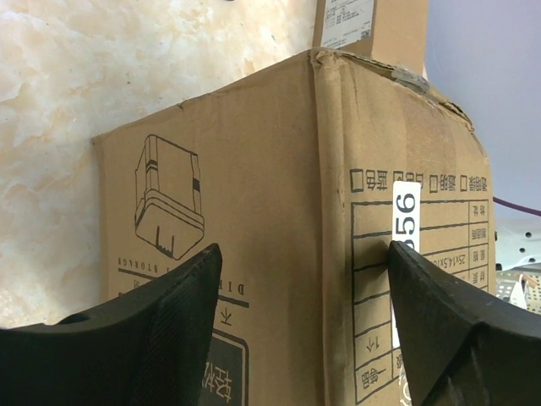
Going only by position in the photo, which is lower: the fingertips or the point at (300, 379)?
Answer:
the point at (300, 379)
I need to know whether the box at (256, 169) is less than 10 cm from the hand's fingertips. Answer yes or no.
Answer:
yes
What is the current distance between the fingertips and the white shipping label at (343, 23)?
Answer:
~14.7 in
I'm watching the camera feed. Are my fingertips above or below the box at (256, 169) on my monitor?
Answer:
below
